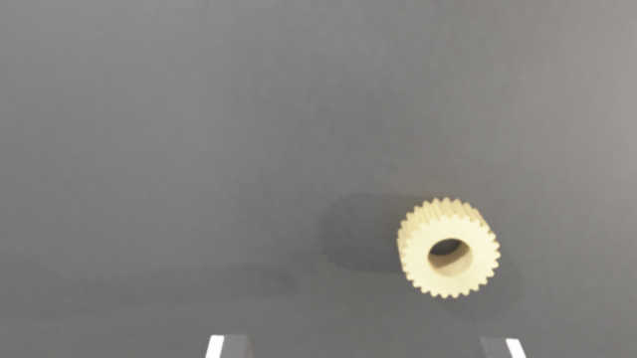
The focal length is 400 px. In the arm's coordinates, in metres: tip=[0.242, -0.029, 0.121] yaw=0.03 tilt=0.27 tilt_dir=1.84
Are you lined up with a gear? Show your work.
Gear: pixel (453, 265)
Where the gripper would land: (360, 282)
Error right in the picture: about 0.027 m
Error up in the picture: about 0.012 m
Picture right, in the arm's axes = (cos(yaw), sin(yaw)) = (cos(0.03), sin(0.03)) = (1.000, 0.030)
Picture up, in the arm's axes = (-sin(yaw), cos(yaw)) = (-0.030, 1.000)
Move = error right * picture right + error up * picture up = 0.027 * (1.000, 0.030) + 0.012 * (-0.030, 1.000) = (0.027, 0.013) m
Goal = tip + move = (0.242, -0.029) + (0.027, 0.013) = (0.269, -0.016) m
Length of the move = sqrt(0.027^2 + 0.013^2) = 0.030 m
Lined up (within 0.02 m)? 0.030 >= 0.02, so no
